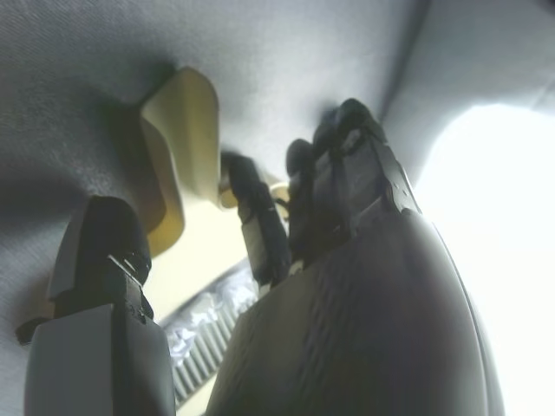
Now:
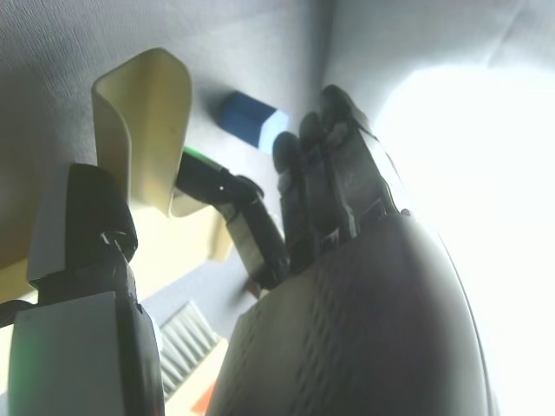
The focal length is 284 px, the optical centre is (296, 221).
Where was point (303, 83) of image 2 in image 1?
[378, 107]
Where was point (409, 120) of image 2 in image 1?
[462, 144]
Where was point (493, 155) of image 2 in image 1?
[530, 178]
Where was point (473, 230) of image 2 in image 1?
[505, 241]
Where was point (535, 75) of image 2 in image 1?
out of view
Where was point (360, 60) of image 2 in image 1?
[427, 93]
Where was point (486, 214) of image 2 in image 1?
[519, 228]
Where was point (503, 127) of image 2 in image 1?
[541, 157]
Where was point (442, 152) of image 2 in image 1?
[487, 173]
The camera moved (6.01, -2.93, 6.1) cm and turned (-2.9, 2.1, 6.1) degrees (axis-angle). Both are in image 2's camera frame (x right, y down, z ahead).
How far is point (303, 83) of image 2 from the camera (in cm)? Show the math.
Same point in image 1: (378, 107)
Lens distortion: small
Without the rotation = (378, 107) rotated by (2.9, -2.1, -6.1) degrees = (355, 83)
Shift in x = 355 - 303 = 52 px
Pixels from centre = 355 - 296 = 59 px
Depth = (focal length · move right - pixels from centre · move ahead) / shift = (284 · 6.01 - 59 · 6.1) / 52 = (1706.84 - 359.9) / 52 = 1346.94 / 52 = 25.9 cm
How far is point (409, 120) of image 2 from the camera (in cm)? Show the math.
Same point in image 1: (462, 144)
Lens distortion: small
Without the rotation = (462, 144) rotated by (2.9, -2.1, -6.1) degrees = (441, 113)
Shift in x = 441 - 409 = 32 px
Pixels from centre = 441 - 296 = 145 px
Depth = (focal length · move right - pixels from centre · move ahead) / shift = (284 · 6.01 - 145 · 6.1) / 32 = (1706.84 - 884.5) / 32 = 822.34 / 32 = 25.7 cm
